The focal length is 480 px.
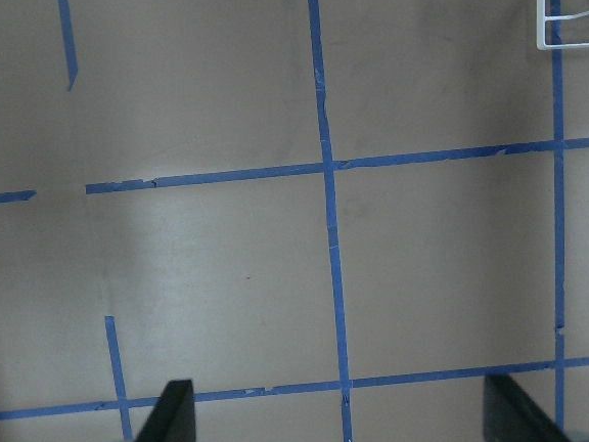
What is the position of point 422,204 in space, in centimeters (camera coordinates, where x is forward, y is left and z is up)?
(49.2, -13.3, 1.8)

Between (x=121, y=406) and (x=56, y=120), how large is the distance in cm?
31.4

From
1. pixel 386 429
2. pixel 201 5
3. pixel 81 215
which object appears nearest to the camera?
pixel 201 5

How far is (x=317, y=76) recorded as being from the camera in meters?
0.472

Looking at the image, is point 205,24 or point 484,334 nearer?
point 205,24

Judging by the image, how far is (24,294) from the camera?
1.672ft

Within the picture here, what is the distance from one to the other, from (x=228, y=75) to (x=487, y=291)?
35.1 cm

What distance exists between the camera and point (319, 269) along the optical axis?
50.4cm

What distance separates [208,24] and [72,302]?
1.056 ft

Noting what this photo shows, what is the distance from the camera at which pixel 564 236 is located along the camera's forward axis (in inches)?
19.58

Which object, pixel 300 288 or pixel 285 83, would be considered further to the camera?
pixel 300 288

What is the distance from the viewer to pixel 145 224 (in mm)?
497

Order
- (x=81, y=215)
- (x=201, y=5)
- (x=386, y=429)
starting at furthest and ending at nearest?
(x=386, y=429) > (x=81, y=215) > (x=201, y=5)

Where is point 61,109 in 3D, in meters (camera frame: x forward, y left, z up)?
(0.479, 0.233, 0.111)

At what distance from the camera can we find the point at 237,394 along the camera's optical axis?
52.7 cm

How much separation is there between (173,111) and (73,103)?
100 mm

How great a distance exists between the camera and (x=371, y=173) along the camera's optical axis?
0.487 meters

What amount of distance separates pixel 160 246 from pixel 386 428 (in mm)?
320

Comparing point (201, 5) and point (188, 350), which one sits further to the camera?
point (188, 350)

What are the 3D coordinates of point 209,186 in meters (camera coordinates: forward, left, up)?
(0.490, 0.088, 0.035)

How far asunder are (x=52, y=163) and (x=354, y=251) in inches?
12.71

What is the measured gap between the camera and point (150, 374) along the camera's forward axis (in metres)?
0.524

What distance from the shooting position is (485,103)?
476 millimetres
